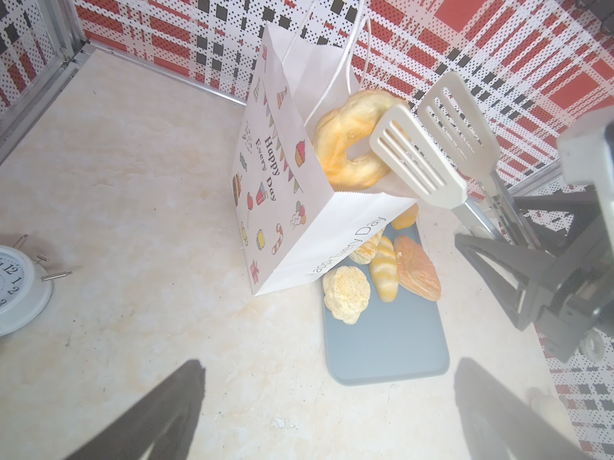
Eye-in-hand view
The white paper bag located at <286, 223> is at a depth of 28 cm.
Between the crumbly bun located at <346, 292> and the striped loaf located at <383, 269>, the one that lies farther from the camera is the striped loaf.
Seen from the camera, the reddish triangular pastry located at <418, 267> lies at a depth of 54 cm.
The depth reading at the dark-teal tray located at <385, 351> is 47 cm.
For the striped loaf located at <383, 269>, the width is 6 cm.
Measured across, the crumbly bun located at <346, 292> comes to 8 cm.
